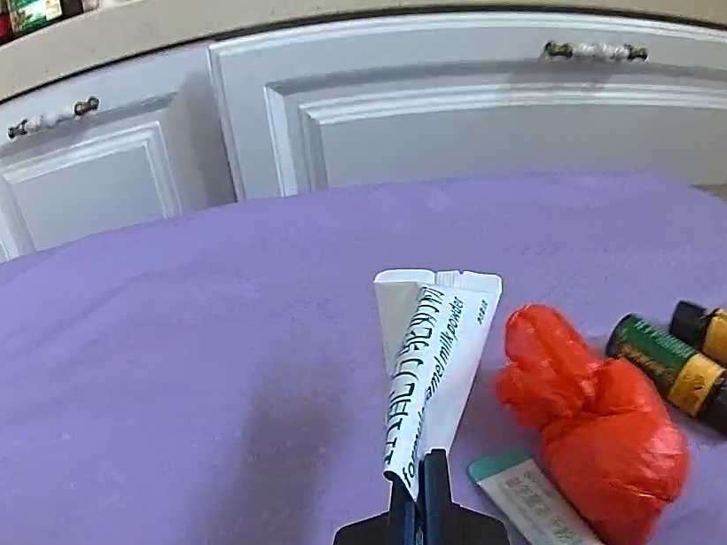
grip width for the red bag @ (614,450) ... 4 cm
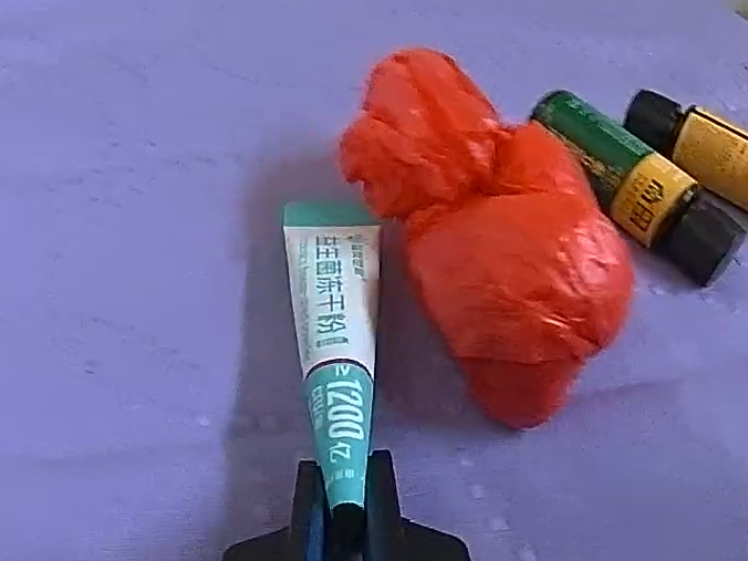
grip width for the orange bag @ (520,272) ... 4 cm
